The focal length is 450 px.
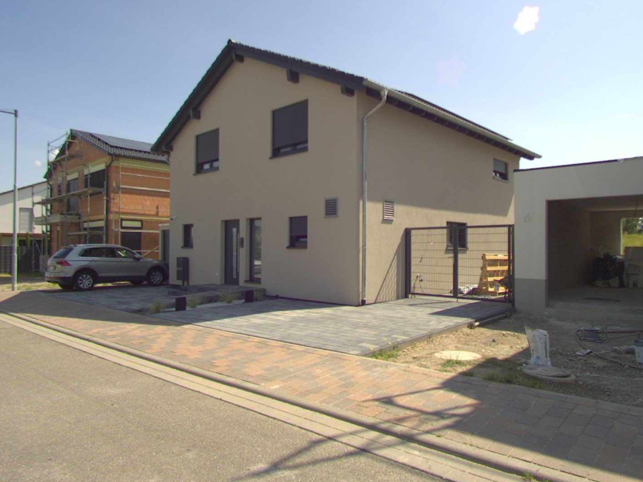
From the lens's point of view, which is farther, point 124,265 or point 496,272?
point 124,265

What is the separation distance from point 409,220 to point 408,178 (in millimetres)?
1135

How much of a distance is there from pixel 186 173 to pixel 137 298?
17.7ft

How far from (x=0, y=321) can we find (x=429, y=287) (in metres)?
10.8

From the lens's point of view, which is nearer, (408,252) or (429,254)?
(408,252)

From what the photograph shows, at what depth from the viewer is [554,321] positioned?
9.26 metres

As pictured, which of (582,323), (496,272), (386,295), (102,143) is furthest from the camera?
(102,143)

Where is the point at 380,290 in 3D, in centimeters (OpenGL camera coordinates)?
(151, -124, -1156)

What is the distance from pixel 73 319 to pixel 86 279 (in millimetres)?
7487

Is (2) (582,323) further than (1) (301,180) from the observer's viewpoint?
No

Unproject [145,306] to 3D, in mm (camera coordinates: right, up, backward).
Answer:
(-4300, -1554, -10976)

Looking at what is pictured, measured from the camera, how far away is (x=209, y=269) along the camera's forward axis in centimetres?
1550

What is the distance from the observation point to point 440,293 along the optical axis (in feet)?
45.2

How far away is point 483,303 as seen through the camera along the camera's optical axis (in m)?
10.8

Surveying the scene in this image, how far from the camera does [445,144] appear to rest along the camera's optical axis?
14.1m

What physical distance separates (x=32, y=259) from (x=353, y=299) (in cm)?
2904

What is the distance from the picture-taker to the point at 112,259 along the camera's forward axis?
54.6 feet

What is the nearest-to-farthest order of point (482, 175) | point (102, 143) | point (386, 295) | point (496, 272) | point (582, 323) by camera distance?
point (582, 323)
point (386, 295)
point (496, 272)
point (482, 175)
point (102, 143)

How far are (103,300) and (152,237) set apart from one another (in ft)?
34.6

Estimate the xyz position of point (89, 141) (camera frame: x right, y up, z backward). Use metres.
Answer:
(-11.91, 4.93, -23.07)

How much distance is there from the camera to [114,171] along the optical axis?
21.7m

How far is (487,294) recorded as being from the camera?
13.2 meters

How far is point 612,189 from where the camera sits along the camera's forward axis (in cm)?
917
